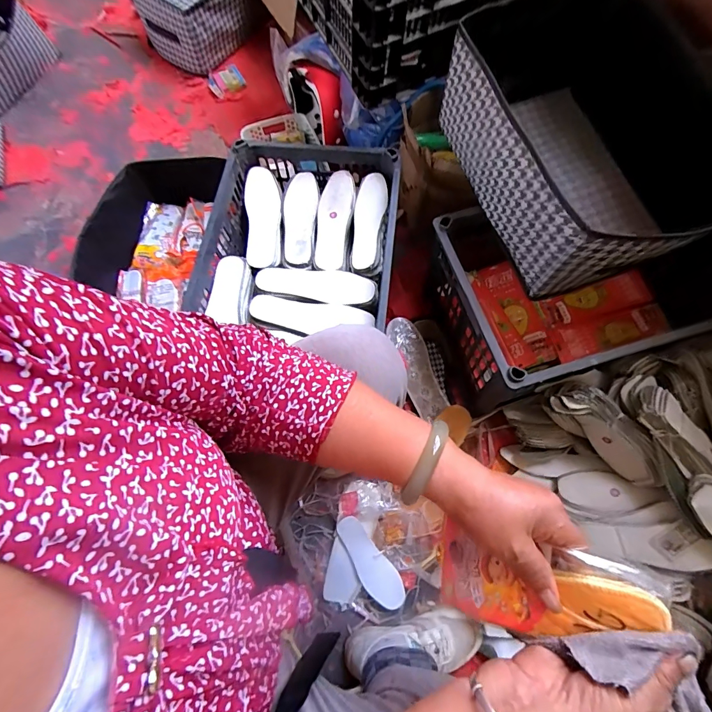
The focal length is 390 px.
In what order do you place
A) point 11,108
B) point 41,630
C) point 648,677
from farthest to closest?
point 11,108 → point 648,677 → point 41,630

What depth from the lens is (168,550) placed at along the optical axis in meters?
0.22

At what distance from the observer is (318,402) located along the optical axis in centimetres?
32.6

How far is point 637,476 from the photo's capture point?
678 mm

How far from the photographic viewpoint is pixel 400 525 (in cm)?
75.1

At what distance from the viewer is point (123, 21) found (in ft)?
5.00

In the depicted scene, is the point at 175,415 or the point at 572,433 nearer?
the point at 175,415

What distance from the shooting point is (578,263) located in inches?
21.34

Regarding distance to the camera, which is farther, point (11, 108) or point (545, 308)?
point (11, 108)

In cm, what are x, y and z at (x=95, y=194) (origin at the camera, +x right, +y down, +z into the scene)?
(-77.4, -48.1, 115.2)

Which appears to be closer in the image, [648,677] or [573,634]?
[648,677]

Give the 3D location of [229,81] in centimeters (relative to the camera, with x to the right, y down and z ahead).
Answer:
(-43.5, -94.4, 133.2)

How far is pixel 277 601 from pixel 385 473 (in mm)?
126

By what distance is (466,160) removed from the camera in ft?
2.25

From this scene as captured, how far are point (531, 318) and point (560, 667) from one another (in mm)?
670

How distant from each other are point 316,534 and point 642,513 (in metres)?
0.59

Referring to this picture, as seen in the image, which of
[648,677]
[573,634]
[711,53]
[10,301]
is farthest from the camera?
[711,53]

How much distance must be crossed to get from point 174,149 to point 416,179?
86.5cm

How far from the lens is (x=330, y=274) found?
74.0 cm

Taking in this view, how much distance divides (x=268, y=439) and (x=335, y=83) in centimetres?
102.4

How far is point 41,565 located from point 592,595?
33.3cm

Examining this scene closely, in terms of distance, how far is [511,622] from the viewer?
298 millimetres

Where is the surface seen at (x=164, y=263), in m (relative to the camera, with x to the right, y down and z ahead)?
(-0.483, -0.233, 0.980)
